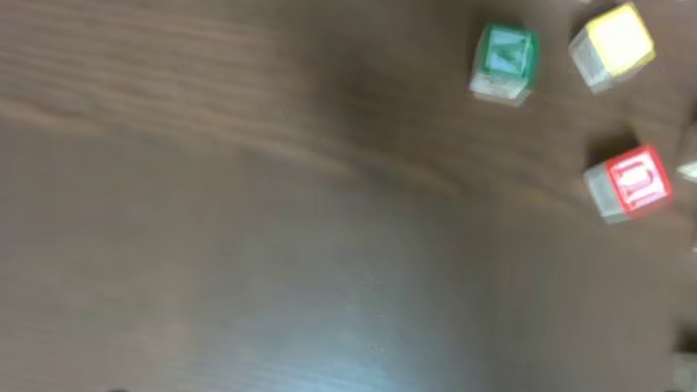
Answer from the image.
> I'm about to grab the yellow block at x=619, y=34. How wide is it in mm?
Approx. 31 mm.
